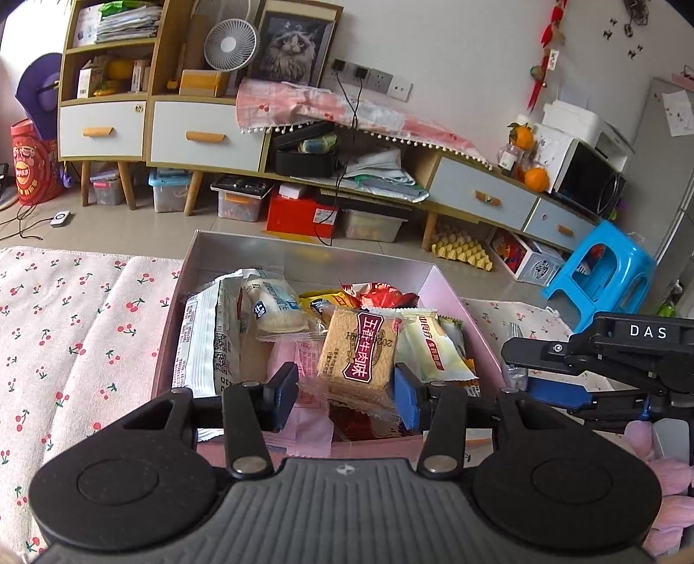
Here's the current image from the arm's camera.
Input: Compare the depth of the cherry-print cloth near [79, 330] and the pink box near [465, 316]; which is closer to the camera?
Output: The cherry-print cloth.
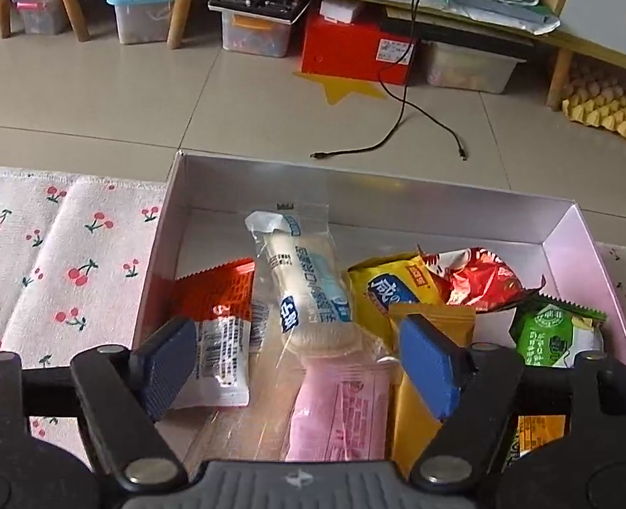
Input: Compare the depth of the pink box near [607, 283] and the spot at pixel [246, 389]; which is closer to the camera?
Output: The spot at pixel [246, 389].
